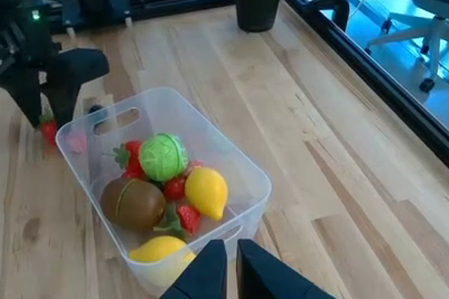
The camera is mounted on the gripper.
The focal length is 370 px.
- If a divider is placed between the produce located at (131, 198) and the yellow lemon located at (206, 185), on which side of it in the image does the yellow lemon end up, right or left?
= right
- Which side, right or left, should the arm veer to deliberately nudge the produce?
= left
